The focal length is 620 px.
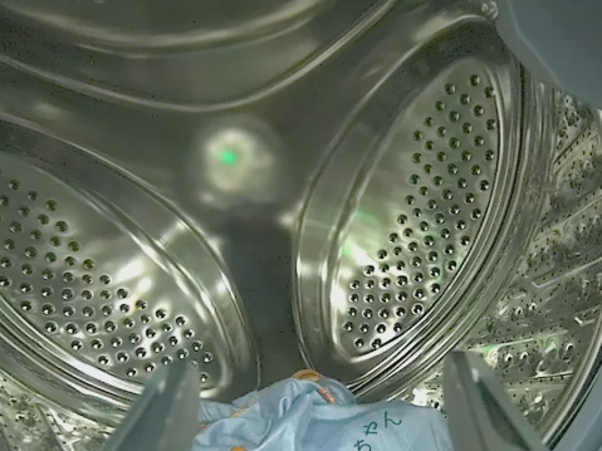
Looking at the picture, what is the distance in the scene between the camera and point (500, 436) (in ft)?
0.265

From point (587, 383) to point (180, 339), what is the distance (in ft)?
1.128

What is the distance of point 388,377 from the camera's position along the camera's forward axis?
553mm

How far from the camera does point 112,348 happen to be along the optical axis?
1.679 ft

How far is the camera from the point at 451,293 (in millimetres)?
554

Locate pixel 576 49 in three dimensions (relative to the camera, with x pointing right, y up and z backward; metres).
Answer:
(0.083, 0.053, -0.186)

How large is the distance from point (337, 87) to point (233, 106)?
77mm

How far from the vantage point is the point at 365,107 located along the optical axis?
470mm

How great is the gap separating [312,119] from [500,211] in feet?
0.614

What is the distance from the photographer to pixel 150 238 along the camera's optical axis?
0.495 meters

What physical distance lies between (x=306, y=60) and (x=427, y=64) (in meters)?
0.092

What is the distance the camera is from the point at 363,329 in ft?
1.803

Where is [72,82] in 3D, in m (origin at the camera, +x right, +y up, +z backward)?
(-0.157, 0.098, -0.439)

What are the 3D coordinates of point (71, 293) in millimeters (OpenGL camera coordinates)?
(-185, -56, -505)

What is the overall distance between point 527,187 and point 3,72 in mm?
404

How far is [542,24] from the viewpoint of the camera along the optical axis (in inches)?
7.28

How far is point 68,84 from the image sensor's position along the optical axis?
0.440 metres

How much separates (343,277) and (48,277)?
23.8 centimetres
